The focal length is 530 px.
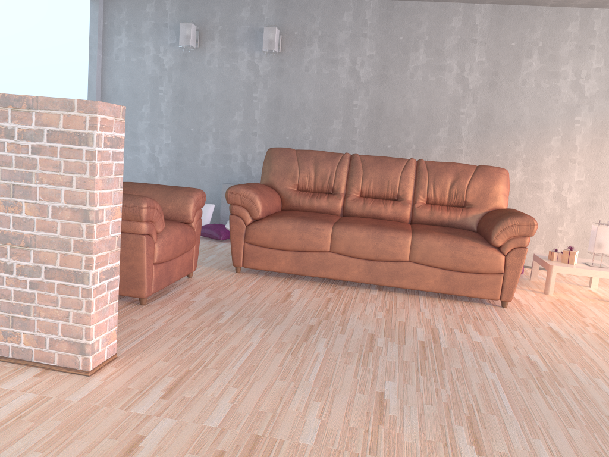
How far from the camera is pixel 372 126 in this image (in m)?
5.32

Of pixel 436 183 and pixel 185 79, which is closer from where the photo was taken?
pixel 436 183

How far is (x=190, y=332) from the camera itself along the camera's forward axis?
8.66 feet

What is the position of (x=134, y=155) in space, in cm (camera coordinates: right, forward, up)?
(-188, 583, 80)

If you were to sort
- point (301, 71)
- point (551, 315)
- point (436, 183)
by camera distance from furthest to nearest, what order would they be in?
point (301, 71) > point (436, 183) > point (551, 315)

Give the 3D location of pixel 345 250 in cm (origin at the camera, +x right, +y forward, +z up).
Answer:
(29, 375, -15)

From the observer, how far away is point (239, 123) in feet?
18.3

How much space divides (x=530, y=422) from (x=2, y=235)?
216 centimetres

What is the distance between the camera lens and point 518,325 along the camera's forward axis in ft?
10.7

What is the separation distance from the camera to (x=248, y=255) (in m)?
3.90

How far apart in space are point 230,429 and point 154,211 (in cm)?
149

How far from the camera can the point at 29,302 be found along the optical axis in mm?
2074

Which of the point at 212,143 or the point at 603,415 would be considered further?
the point at 212,143

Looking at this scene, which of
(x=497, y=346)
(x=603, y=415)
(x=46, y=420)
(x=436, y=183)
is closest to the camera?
(x=46, y=420)

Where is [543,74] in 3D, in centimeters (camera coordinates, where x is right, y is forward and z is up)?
(225, 498, 146)

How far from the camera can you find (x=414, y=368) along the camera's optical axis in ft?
8.00

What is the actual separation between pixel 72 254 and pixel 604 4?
4933 mm

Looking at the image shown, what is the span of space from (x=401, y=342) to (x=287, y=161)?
220 centimetres

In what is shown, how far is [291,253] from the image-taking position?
12.6 ft

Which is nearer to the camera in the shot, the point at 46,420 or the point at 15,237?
the point at 46,420

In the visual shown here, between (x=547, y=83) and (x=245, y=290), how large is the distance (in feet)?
11.6

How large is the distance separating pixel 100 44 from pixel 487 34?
13.2 ft

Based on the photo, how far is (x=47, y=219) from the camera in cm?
201
